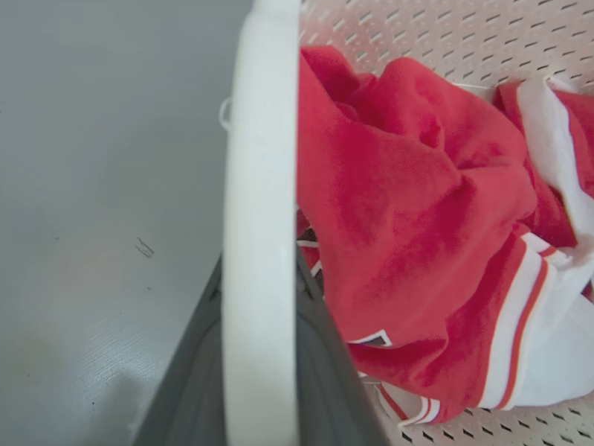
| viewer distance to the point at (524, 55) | 0.208 m |
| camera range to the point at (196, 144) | 0.326 m |
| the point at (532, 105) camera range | 0.206 m |
